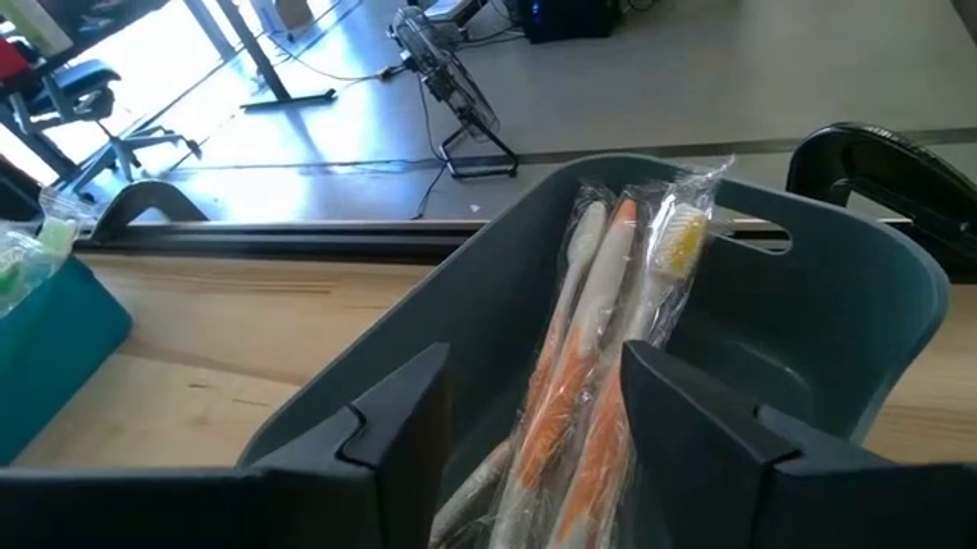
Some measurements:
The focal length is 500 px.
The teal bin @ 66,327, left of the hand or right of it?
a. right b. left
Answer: b
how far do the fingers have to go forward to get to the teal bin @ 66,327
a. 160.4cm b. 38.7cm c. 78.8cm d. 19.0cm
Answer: d
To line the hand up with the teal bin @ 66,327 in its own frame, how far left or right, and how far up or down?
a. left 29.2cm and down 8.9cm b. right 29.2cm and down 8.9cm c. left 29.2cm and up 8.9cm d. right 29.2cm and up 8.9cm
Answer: a
